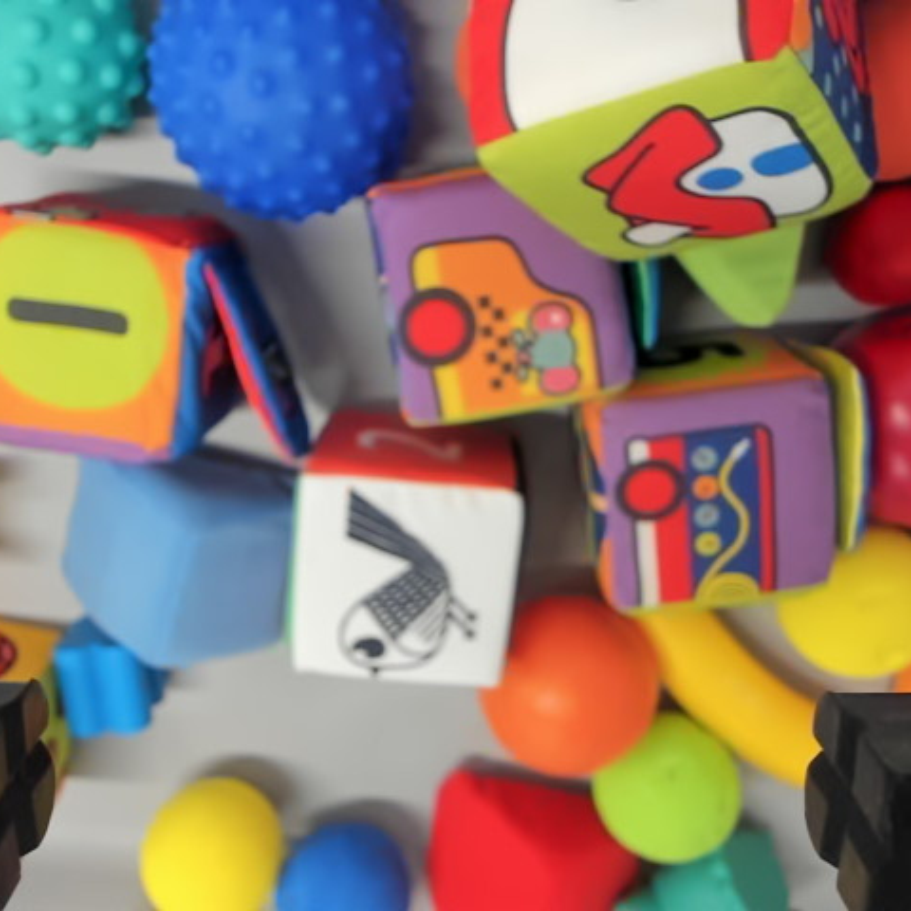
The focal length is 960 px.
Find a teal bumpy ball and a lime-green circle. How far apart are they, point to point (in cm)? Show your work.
Teal bumpy ball: pixel (40, 67), depth ≈ 31.3 cm
Lime-green circle: pixel (78, 323), depth ≈ 32.0 cm
Offset in the image plane ≈ 8.2 cm
Depth offset = 32.0 - 31.3 = 0.7 cm
Total distance = √(offset in the image plane² + depth offset²) = √(8.2² + 0.7²) = 8.2 cm
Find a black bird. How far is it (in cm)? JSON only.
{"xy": [407, 576], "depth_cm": 34.1}
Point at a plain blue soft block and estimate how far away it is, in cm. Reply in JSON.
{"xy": [183, 557], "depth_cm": 37.1}
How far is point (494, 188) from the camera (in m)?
0.298
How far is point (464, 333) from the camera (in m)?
0.309
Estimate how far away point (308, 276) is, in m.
0.385
